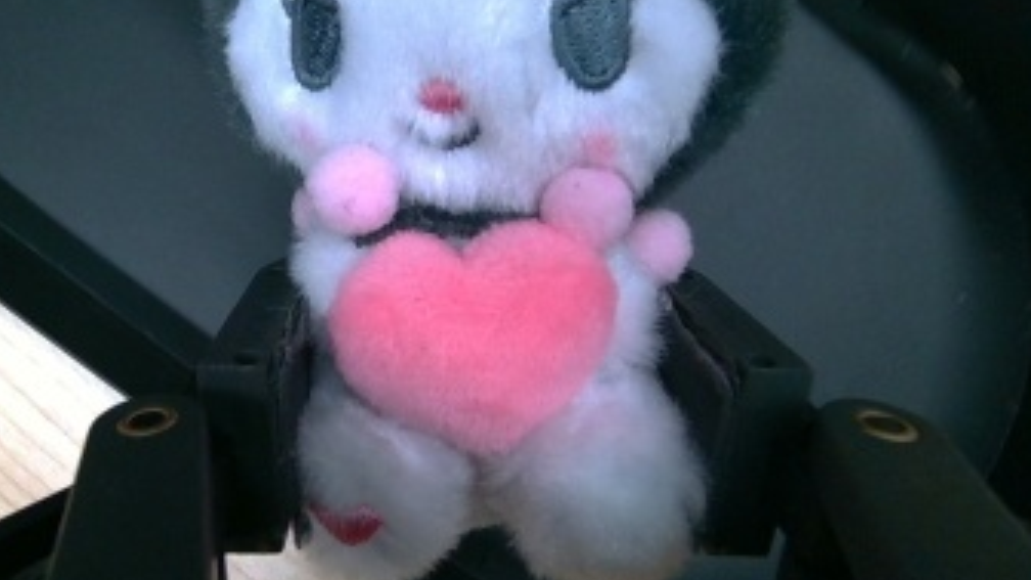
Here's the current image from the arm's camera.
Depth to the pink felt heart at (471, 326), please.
2.4 inches
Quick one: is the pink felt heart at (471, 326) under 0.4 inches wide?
no
